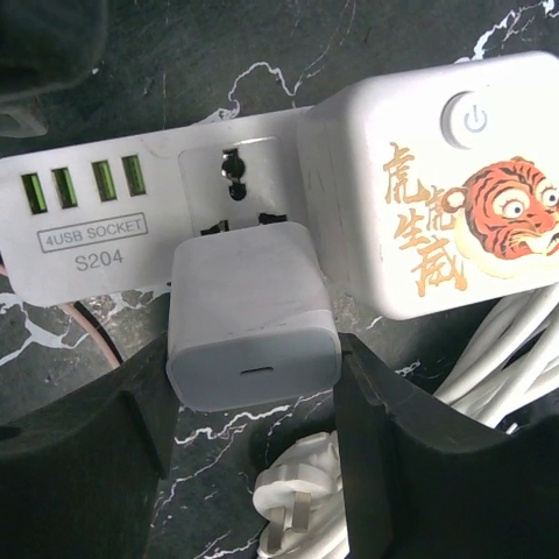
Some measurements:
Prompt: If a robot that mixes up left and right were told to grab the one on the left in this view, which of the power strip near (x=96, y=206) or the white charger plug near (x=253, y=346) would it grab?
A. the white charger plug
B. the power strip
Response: A

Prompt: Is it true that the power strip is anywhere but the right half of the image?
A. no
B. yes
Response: B

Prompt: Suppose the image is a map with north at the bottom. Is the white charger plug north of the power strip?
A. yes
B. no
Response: A

